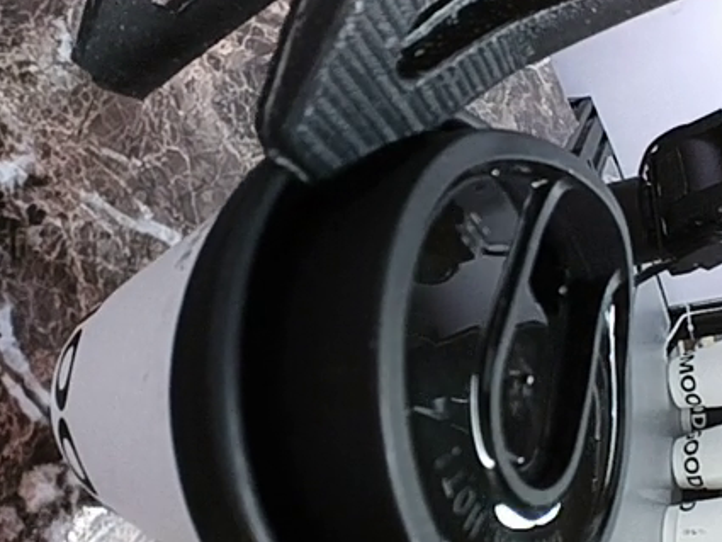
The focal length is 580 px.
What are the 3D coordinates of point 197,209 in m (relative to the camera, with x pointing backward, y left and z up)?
(-0.186, 0.053, 0.020)

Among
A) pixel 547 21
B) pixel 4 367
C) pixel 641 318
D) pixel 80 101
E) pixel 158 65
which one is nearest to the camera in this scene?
pixel 547 21

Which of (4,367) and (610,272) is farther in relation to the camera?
(4,367)

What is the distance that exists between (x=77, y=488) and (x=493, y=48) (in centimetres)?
14.4

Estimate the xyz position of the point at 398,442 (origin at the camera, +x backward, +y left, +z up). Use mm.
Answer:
(-52, -3, -16)

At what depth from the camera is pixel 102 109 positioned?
16.5 cm

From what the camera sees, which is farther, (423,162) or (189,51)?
(189,51)

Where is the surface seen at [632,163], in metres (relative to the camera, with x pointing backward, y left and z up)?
(-0.585, -0.296, 0.120)

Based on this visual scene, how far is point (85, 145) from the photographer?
159 millimetres

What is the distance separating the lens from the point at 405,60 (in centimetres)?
6.9

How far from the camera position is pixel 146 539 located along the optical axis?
5.84 inches

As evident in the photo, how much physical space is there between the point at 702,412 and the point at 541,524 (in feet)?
2.059

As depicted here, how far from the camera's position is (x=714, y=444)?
52.5 centimetres

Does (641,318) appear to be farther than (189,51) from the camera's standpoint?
Yes

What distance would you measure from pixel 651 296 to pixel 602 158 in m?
0.162

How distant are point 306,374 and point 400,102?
0.034 meters

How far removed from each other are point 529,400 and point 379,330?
3.3 cm

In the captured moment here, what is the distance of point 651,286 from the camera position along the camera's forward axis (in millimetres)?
584

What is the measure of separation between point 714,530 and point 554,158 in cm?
57.0

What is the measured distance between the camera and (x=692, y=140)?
12.57 inches

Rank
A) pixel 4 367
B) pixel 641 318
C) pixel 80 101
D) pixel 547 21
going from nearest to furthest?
pixel 547 21 < pixel 4 367 < pixel 80 101 < pixel 641 318

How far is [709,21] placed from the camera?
454 mm

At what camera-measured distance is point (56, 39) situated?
15.5 cm
